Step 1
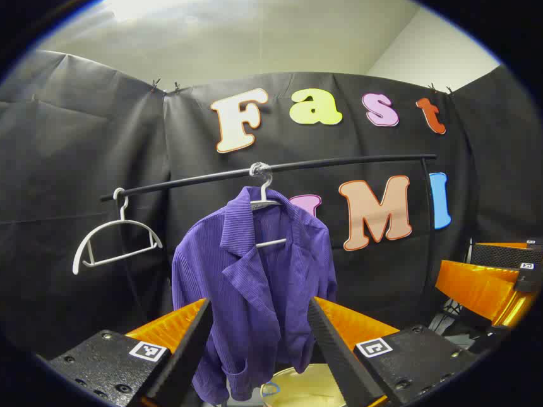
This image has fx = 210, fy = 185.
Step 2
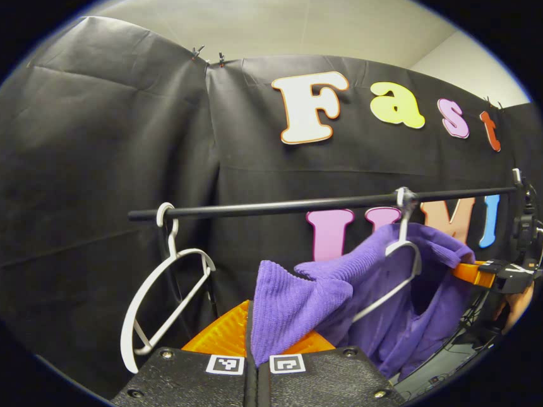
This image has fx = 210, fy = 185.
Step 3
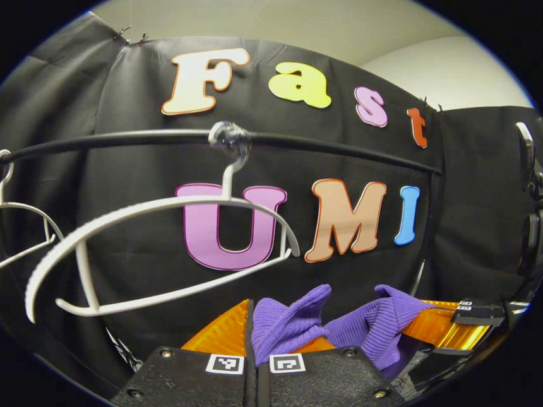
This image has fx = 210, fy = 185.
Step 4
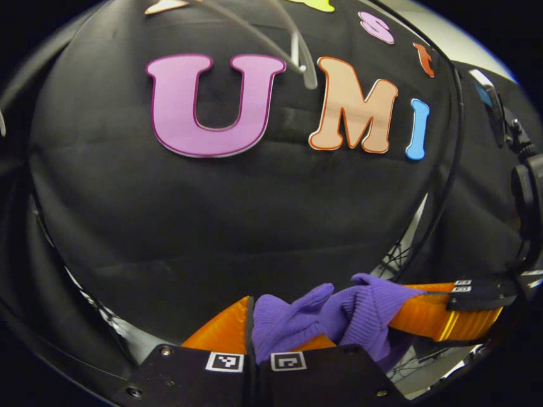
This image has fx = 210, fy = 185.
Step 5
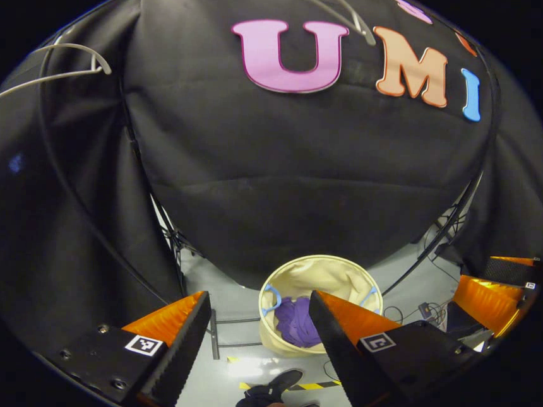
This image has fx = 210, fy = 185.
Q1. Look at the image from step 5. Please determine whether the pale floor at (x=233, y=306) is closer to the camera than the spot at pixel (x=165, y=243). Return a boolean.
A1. false

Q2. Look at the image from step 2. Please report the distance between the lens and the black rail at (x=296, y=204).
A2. I'd estimate 248 mm.

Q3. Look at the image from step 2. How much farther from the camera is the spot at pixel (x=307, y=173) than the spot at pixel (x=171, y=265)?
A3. It's 363 mm deeper.

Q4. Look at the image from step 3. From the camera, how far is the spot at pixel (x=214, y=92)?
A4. I'd say 507 mm.

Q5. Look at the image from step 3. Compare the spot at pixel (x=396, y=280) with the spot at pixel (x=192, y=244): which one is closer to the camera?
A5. the spot at pixel (x=192, y=244)

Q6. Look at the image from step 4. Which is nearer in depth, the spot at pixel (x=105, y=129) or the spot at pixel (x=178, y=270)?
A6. Should be the spot at pixel (x=105, y=129).

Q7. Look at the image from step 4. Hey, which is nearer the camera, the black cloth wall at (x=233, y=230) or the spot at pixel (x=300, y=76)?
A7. The spot at pixel (x=300, y=76) sits closer.

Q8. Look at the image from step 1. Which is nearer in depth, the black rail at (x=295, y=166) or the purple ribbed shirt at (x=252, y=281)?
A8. It's the purple ribbed shirt.

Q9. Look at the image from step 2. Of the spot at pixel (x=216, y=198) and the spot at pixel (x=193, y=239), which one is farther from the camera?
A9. The spot at pixel (x=216, y=198) is the more distant one.

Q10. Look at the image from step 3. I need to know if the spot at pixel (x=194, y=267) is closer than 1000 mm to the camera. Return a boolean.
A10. true

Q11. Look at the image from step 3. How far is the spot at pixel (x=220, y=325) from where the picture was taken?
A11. That's 95 mm.

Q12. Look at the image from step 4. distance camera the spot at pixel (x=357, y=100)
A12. 418 mm from the camera.

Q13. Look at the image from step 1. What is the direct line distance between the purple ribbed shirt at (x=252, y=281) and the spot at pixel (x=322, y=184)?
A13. Around 524 mm, point to point.

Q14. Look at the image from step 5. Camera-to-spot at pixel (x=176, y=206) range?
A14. I'd say 632 mm.

